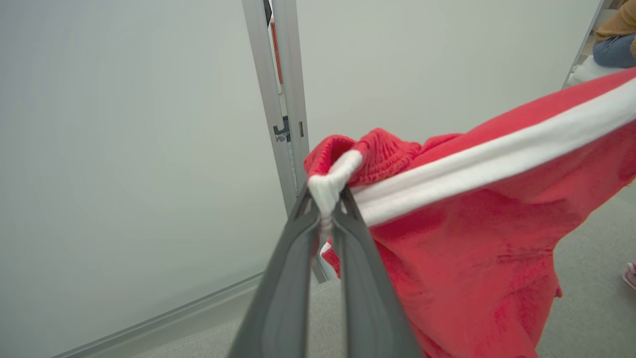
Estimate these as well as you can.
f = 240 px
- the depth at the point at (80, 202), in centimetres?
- 40.4 centimetres
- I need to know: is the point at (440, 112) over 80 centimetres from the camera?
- Nope
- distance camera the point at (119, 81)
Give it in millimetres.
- 340 millimetres
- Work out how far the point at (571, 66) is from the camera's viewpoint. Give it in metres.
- 0.676 metres
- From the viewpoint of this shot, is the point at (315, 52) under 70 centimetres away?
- Yep
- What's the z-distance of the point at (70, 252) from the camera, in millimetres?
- 441 millimetres
